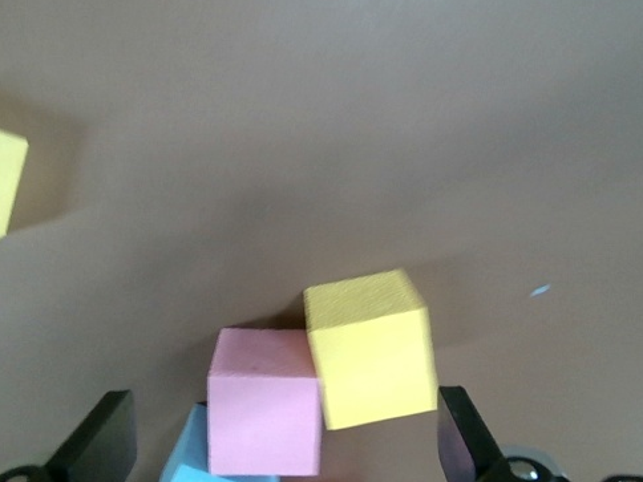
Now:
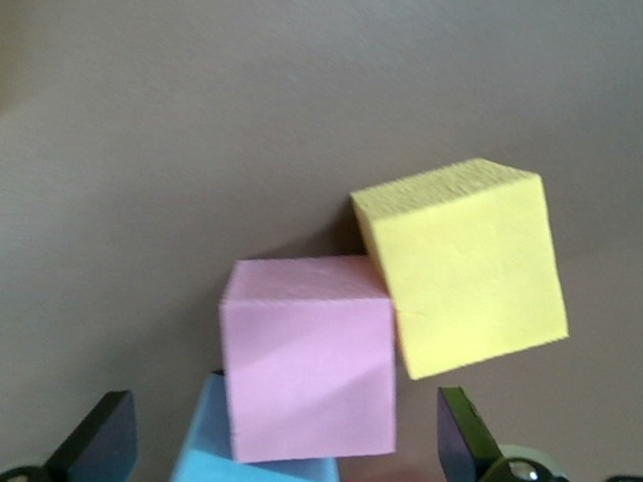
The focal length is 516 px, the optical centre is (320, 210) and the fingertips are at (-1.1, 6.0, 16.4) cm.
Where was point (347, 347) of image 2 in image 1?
[288, 407]
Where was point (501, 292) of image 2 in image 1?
[392, 380]
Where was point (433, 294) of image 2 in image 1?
[348, 378]
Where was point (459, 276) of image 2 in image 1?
[365, 369]
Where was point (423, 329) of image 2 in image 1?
[339, 399]
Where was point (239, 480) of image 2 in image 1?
out of view
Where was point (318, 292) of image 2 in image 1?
[272, 368]
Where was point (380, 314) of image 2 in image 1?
[311, 388]
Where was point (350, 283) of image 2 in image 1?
[295, 359]
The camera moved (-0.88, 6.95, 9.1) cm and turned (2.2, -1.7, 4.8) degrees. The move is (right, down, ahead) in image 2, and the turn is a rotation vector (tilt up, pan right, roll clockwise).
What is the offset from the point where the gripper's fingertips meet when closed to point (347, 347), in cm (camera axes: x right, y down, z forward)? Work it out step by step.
In image 1: (288, 407)
Lens distortion: small
Corrected for the turn = (288, 407) rotated by (-2.2, 1.7, -4.8) degrees = (321, 431)
Shift in y = 431 - 347 = 84 px
Pixels from centre = 431 - 210 = 221 px
Depth = (focal length · move down - pixels from centre · move ahead) / shift = (516 · 6.95 - 221 · 9.1) / 84 = (3586.2 - 2011.1) / 84 = 1575.1 / 84 = 18.8 cm
Right of the camera = (x - centre x) · depth / focal length = (347 - 320) · 18.8 / 516 = 1.0 cm
Down from the camera = (y - centre y) · depth / focal length = (347 - 210) · 18.8 / 516 = 5.0 cm
From the fingertips = (right, down, depth) - fingertips = (1.0, 5.0, 18.8) - (-1.1, 6.0, 16.4) = (2.1, -1.0, 2.4) cm
Between the fingers? no
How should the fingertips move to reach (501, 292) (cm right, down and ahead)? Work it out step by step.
In image 1: (392, 380)
Lens distortion: small
Corrected for the turn = (392, 380) rotated by (-2.2, 1.7, -4.8) degrees = (424, 396)
Shift in y = 396 - 292 = 104 px
Pixels from centre = 396 - 210 = 186 px
Depth = (focal length · move down - pixels from centre · move ahead) / shift = (516 · 6.95 - 186 · 9.1) / 104 = (3586.2 - 1692.6) / 104 = 1893.6 / 104 = 18.2 cm
Right of the camera = (x - centre x) · depth / focal length = (501 - 320) · 18.2 / 516 = 6.4 cm
Down from the camera = (y - centre y) · depth / focal length = (292 - 210) · 18.2 / 516 = 2.9 cm
From the fingertips = (right, down, depth) - fingertips = (6.4, 2.9, 18.2) - (-1.1, 6.0, 16.4) = (7.5, -3.1, 1.8) cm
Between the fingers? no
